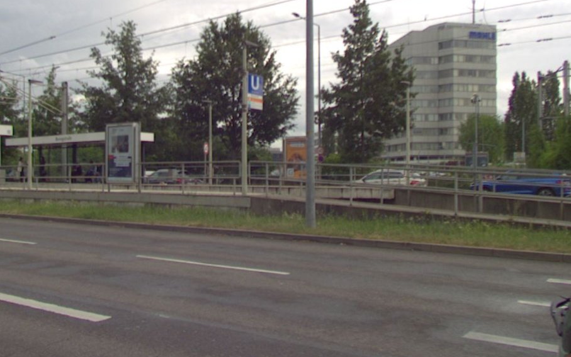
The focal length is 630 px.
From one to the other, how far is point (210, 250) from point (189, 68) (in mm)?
37333

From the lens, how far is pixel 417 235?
12127 millimetres

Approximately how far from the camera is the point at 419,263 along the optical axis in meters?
9.88

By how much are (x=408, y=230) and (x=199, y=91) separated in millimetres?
32933

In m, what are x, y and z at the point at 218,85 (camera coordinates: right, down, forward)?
(-4.65, -6.33, 43.73)

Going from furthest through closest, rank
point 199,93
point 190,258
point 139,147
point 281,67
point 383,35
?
point 281,67 → point 199,93 → point 383,35 → point 139,147 → point 190,258

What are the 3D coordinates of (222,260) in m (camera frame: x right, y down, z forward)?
(-1.03, 1.29, 10.20)

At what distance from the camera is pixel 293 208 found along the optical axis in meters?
15.8

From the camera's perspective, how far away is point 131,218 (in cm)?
1654

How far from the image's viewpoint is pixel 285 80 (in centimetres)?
4834

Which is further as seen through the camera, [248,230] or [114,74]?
[114,74]

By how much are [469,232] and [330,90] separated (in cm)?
2934

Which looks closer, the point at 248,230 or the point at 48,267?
the point at 48,267

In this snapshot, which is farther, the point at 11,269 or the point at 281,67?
the point at 281,67

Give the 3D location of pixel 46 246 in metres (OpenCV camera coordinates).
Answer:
(-4.75, 1.33, 12.02)

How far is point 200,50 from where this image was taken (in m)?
47.5

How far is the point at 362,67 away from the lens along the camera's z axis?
139 feet

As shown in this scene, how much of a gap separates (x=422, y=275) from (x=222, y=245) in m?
4.53

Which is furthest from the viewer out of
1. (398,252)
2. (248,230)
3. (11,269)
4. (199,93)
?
(199,93)

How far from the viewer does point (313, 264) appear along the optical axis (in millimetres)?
9763

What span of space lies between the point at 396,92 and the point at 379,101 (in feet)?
3.67

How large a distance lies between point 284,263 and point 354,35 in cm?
3348

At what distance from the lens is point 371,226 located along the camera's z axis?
13196 mm
